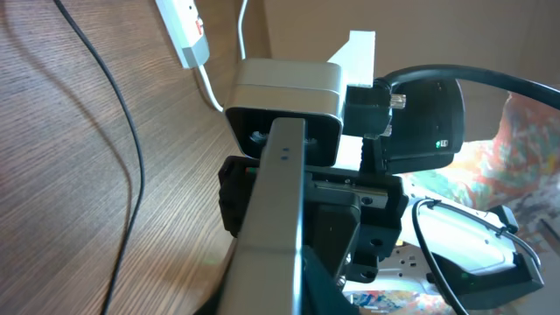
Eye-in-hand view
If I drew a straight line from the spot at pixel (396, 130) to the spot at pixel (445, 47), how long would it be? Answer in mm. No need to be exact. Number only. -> 701
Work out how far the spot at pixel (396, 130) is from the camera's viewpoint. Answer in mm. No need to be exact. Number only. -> 188
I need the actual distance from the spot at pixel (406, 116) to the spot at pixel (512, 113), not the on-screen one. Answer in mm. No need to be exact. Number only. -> 2755
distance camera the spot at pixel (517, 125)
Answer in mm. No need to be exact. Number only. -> 2303
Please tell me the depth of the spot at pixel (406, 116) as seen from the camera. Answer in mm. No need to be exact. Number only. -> 184
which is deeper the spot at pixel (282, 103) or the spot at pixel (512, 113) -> spot at pixel (512, 113)
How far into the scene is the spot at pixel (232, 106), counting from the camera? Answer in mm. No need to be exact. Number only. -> 98
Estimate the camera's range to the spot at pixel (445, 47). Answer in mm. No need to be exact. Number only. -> 731
